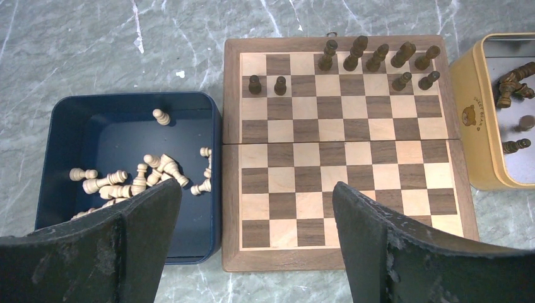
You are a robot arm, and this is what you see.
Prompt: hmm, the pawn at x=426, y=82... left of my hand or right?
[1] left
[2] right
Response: 2

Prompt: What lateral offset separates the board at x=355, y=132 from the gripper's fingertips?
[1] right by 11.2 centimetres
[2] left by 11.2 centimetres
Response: 1

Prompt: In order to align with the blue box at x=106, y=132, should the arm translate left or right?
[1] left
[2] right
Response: 1

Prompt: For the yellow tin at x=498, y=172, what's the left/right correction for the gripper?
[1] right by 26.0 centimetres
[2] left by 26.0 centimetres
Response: 1

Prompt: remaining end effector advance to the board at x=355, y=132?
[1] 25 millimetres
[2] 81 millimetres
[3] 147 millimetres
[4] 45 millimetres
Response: 3

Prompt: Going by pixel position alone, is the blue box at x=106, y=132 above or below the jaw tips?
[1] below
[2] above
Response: 2

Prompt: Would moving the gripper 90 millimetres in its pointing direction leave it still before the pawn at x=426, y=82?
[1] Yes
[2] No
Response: 1

